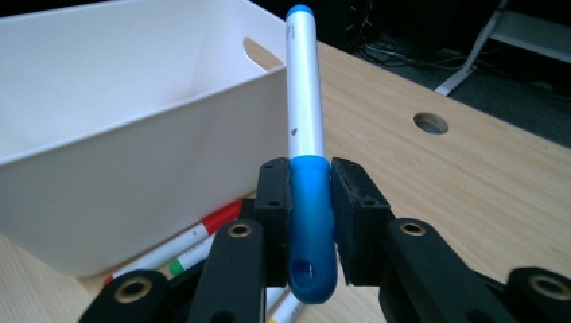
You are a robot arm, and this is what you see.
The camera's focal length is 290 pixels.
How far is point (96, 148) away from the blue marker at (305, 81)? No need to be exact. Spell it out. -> twelve centimetres
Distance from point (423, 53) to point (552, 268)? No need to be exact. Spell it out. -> one hundred ninety-four centimetres
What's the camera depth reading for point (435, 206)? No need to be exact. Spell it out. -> thirty-two centimetres
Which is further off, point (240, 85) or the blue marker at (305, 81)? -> point (240, 85)
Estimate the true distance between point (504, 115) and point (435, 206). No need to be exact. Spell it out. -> one hundred sixty-two centimetres
